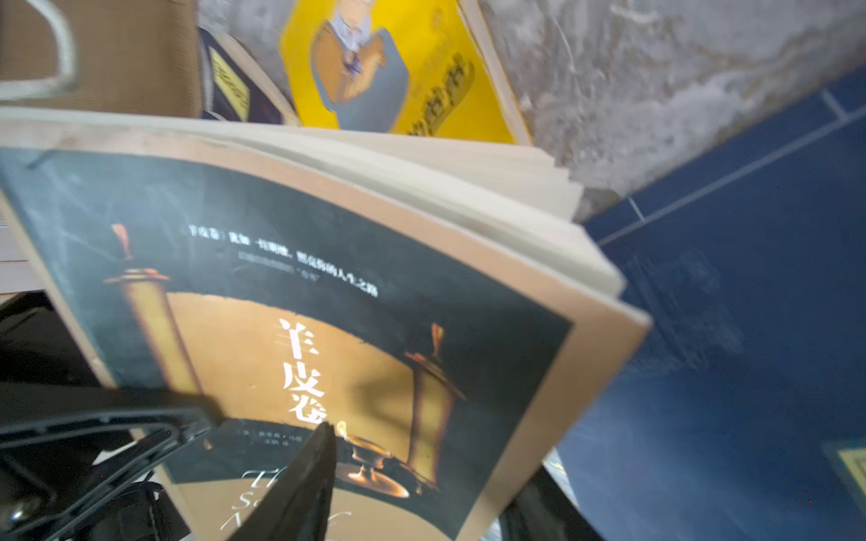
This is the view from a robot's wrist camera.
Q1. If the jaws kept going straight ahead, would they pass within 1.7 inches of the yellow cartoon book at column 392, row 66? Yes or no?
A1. No.

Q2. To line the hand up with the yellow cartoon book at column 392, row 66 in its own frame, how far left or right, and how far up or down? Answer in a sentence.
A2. Move 0.6 inches to the left and 4.2 inches up.

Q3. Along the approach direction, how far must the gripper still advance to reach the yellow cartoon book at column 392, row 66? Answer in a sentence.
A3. It's 5.6 inches.

